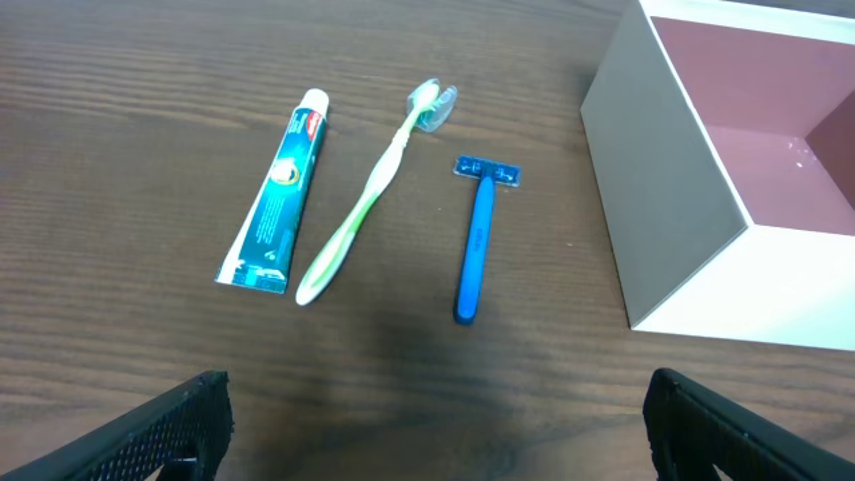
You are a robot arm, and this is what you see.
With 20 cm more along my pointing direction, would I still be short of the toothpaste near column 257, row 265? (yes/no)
no
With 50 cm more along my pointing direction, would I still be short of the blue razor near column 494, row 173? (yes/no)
no
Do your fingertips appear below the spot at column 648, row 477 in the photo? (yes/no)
no
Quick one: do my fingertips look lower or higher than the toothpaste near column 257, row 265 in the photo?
lower
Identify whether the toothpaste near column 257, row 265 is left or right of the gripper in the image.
left
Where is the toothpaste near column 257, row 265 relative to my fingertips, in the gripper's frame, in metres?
0.087 left, 0.035 down, 0.120 forward
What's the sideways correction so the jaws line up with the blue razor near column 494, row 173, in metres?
0.042 right
